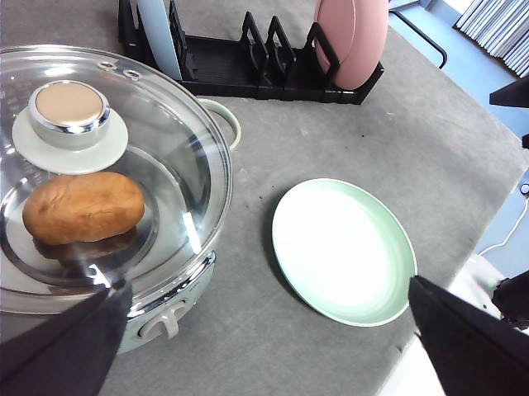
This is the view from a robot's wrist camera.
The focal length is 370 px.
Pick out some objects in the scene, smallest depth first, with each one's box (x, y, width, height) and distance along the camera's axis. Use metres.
- pot with glass lid: [0, 45, 241, 306], 0.222 m
- brown bread roll: [22, 172, 123, 73], 0.313 m
- light green plate: [273, 179, 144, 148], 0.499 m
- pink plate: [315, 0, 73, 89], 0.549 m
- black dish rack: [118, 0, 266, 105], 0.625 m

